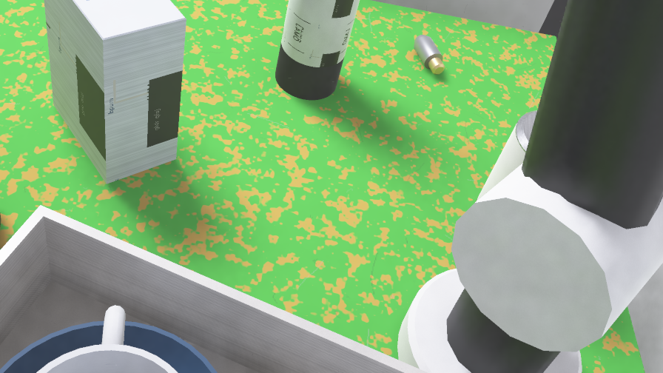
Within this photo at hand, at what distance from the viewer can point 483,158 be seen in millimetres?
712

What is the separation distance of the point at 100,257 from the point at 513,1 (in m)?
0.63

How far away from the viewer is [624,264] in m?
0.39

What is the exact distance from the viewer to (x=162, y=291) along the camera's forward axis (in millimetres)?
492

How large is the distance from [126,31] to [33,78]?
0.20 metres

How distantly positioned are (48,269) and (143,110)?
0.13 m

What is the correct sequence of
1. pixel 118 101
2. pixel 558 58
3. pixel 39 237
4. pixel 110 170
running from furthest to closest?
pixel 110 170 → pixel 118 101 → pixel 39 237 → pixel 558 58

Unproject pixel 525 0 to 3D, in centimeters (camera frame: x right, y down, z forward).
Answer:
(23.5, -22.5, 92.7)

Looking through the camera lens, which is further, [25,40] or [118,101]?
[25,40]

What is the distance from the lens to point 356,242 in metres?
0.61

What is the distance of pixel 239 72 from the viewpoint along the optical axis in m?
0.72

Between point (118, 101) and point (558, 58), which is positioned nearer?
point (558, 58)

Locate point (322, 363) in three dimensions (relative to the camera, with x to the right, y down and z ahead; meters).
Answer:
(-0.006, 0.111, 0.484)

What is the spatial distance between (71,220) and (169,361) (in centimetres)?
10.8

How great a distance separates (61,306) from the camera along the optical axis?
52.3 cm

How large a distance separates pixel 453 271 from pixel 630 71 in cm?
26.1

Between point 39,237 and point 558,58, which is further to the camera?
point 39,237

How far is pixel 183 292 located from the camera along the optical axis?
0.48 m

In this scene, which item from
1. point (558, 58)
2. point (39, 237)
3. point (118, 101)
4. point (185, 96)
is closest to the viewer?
point (558, 58)

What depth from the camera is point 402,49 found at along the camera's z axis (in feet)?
2.61

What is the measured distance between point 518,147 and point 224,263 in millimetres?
233

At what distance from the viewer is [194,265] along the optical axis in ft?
1.87

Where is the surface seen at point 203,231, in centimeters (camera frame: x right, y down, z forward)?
(-9.8, 3.5, 59.2)
